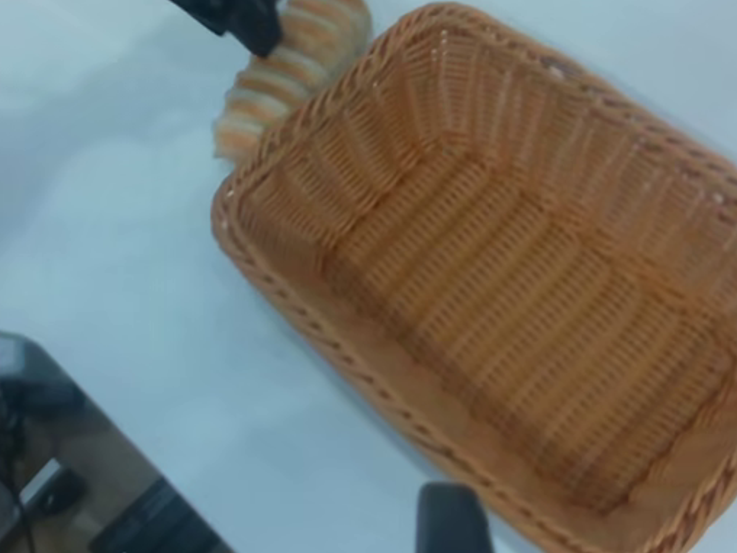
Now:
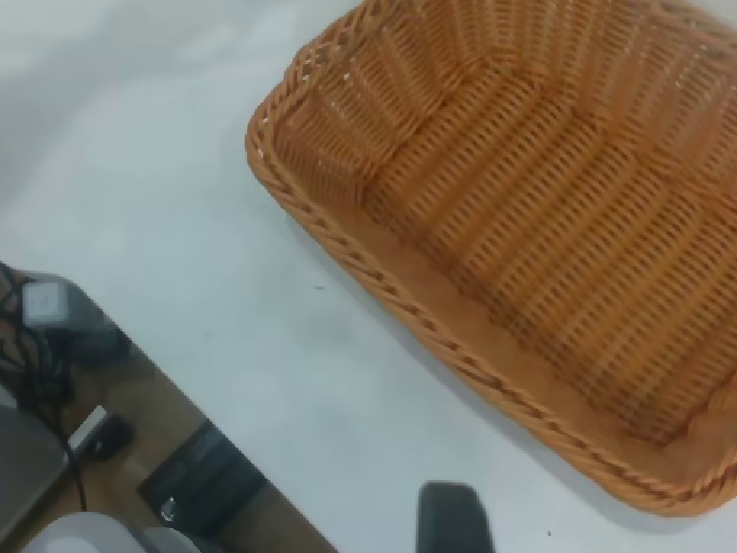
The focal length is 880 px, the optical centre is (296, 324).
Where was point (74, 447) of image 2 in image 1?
[26, 501]
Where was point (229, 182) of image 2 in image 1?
[194, 248]
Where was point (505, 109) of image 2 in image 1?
[458, 189]
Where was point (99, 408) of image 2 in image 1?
[52, 461]
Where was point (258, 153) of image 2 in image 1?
[223, 224]
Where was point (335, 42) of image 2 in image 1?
[299, 123]
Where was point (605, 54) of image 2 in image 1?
[551, 142]
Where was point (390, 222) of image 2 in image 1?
[349, 292]
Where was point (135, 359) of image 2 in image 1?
[90, 412]
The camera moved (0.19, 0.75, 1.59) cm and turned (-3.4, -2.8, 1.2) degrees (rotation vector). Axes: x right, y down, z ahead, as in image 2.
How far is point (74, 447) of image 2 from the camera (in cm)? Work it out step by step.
Same point in image 1: (26, 501)
Lens distortion: small
Corrected for the turn = (26, 501) rotated by (3.4, 2.8, -1.2) degrees = (78, 450)
Parallax in x = 78 - 74 = 4 px, too small to triangulate
Estimated depth ≈ 142.7 cm
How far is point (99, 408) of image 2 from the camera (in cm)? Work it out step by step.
Same point in image 1: (52, 461)
Lens distortion: small
Corrected for the turn = (52, 461) rotated by (3.4, 2.8, -1.2) degrees = (102, 411)
Parallax in x = 102 - 99 = 3 px, too small to triangulate
Estimated depth ≈ 145.2 cm
